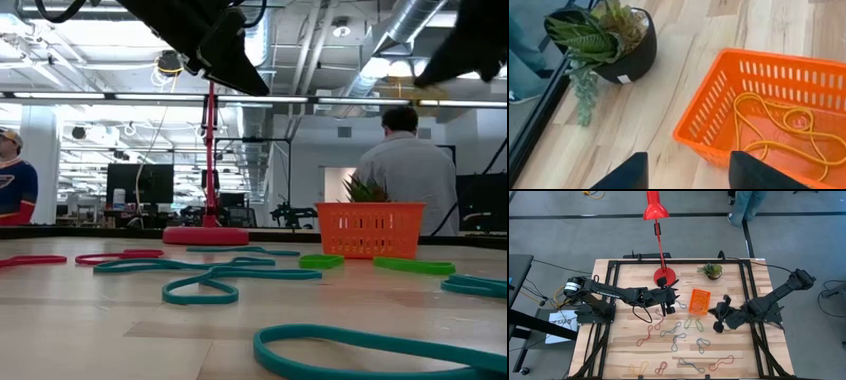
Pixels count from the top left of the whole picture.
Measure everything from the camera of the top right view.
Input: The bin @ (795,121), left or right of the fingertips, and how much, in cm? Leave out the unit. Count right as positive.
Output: 11.8
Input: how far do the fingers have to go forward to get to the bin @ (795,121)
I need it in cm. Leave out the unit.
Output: 20.3
